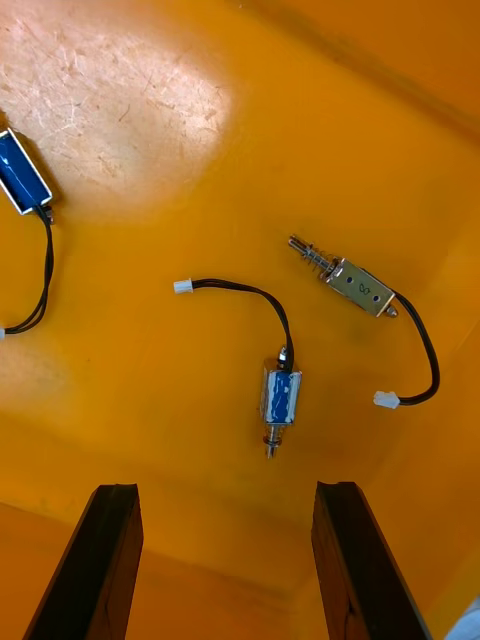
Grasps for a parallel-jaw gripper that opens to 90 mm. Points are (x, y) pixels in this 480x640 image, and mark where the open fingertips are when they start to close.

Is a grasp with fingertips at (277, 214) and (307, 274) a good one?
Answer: No

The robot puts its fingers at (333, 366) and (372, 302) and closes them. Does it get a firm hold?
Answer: No

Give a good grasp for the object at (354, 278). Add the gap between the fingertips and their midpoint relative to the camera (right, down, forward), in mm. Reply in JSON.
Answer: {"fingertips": [[310, 302], [356, 236]], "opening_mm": 36, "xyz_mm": [48, -18, 182]}

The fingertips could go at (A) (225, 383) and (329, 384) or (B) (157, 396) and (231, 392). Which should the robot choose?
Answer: A

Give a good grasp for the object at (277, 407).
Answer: [[240, 378], [317, 378]]

